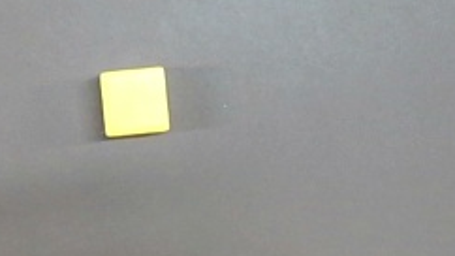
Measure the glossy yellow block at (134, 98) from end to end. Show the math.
True size ~ 5.0 cm
Endpoints: (131, 70), (138, 134)
Size in the image = sqrt((138 - 131)**2 + (134 - 70)**2) = 64 px
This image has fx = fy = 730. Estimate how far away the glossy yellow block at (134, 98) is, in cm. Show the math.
Distance from the camera = focal length * true size / size in the image = 730 * 5.0 / 64 = 57.0 cm
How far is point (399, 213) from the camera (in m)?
0.63
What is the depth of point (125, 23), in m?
0.60
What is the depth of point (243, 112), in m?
0.61
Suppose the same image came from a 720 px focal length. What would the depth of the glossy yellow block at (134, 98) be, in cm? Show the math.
Distance from the camera = focal length * true size / size in the image = 720 * 5.0 / 64 = 56.2 cm
